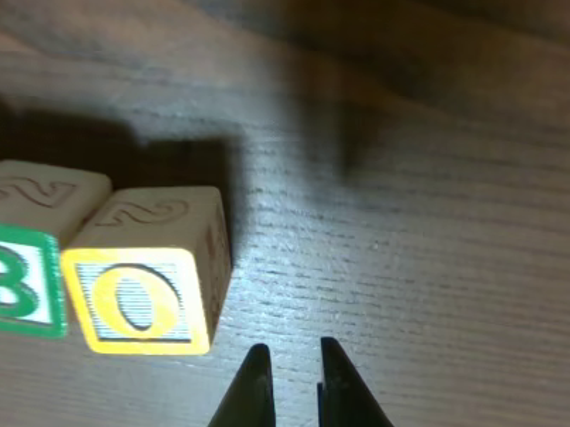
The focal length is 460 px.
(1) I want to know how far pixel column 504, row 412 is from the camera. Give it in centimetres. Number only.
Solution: 15.1
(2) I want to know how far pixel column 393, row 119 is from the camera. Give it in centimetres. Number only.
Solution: 10.9
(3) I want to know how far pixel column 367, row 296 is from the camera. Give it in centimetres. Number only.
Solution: 13.3
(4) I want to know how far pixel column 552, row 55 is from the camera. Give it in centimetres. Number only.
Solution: 10.0
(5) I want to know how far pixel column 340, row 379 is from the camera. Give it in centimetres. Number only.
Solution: 7.5
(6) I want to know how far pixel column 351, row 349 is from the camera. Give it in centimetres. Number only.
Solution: 14.3
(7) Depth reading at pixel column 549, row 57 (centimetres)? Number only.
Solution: 10.0
